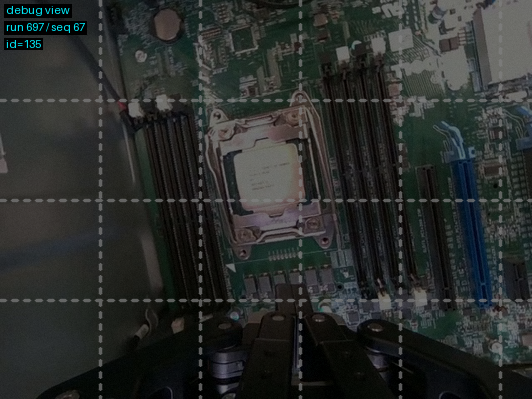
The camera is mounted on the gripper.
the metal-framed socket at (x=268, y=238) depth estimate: 21.6 centimetres
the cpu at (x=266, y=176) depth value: 21.1 centimetres
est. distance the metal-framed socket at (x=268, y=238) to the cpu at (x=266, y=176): 4.0 centimetres
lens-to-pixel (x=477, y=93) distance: 19.4 centimetres
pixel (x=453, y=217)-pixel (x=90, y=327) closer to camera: pixel (x=90, y=327)
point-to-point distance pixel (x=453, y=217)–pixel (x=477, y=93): 7.6 centimetres
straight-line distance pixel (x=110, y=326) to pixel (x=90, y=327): 1.7 centimetres
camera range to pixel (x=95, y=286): 17.8 centimetres
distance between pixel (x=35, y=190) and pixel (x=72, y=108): 5.7 centimetres
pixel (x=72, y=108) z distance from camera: 18.0 centimetres
